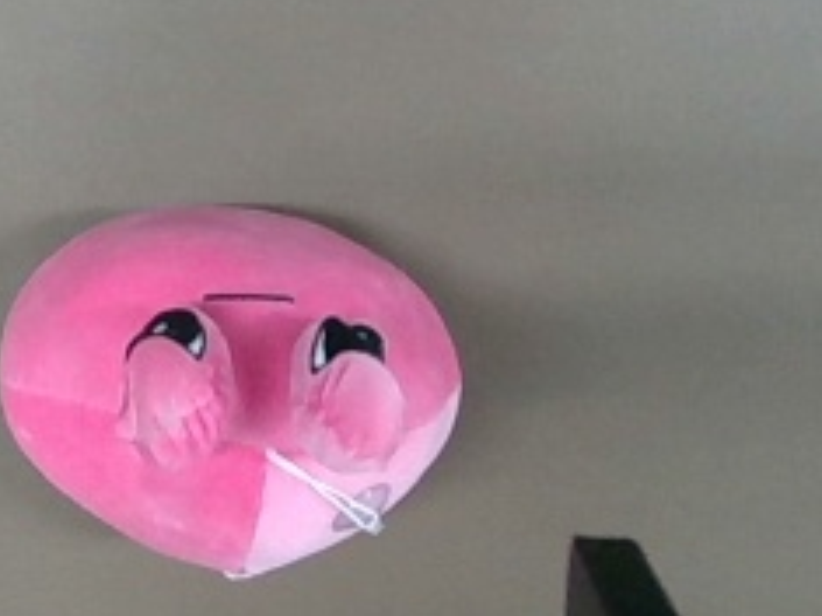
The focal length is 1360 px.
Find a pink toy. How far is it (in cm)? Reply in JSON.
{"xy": [229, 379], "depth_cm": 47.9}
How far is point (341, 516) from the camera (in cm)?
51.5
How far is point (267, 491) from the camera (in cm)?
49.7
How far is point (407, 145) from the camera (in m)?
0.640
